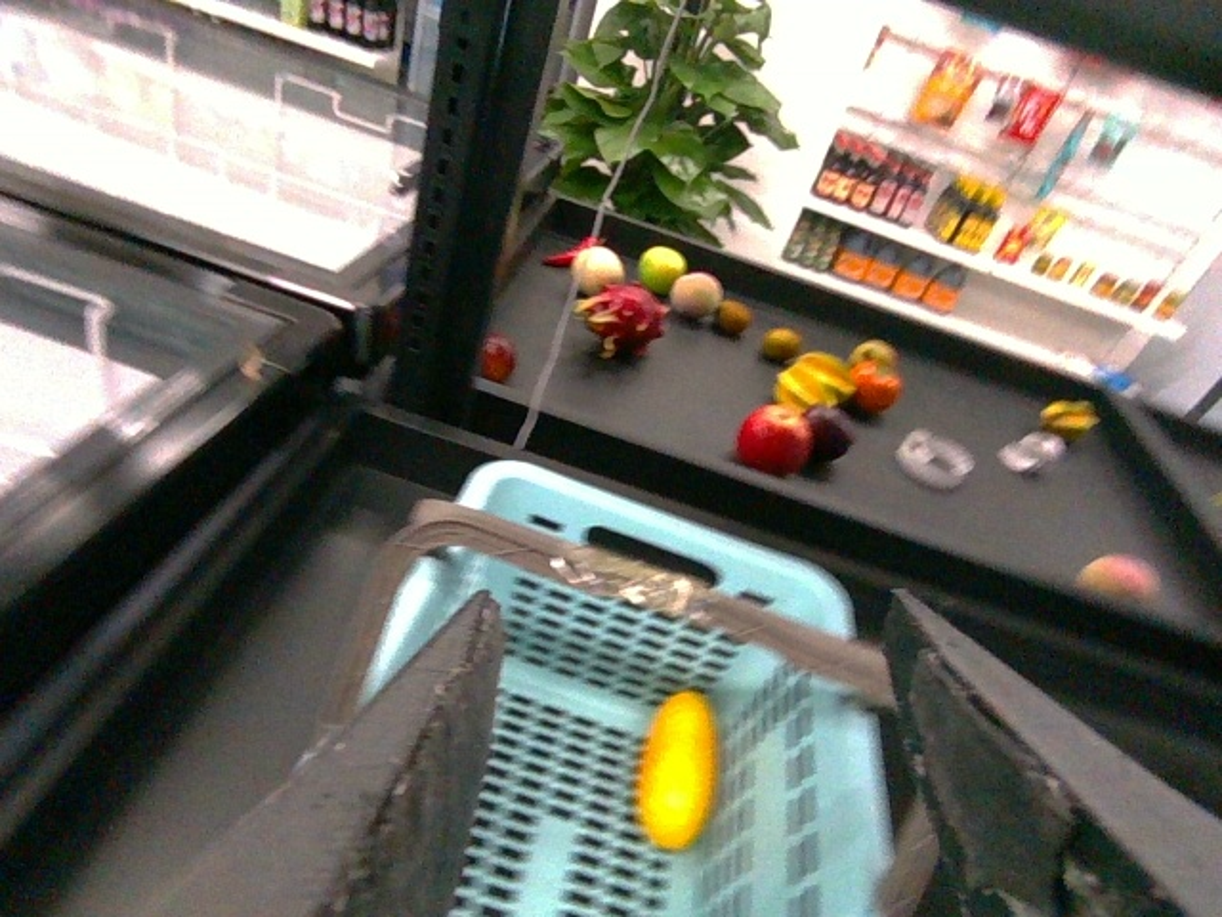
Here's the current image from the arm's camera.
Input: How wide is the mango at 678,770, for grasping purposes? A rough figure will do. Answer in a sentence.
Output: The breadth of the mango at 678,770 is about 0.06 m.
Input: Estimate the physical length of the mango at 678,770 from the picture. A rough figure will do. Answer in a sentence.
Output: Measured end to end, the mango at 678,770 is approximately 0.12 m.
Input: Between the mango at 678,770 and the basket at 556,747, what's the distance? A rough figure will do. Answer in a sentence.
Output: The basket at 556,747 lies at a distance from the mango at 678,770 of about 0.10 m.
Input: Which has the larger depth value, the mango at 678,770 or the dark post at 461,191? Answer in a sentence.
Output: From the camera's viewpoint, the farther of the mango at 678,770 and the dark post at 461,191 is the dark post.
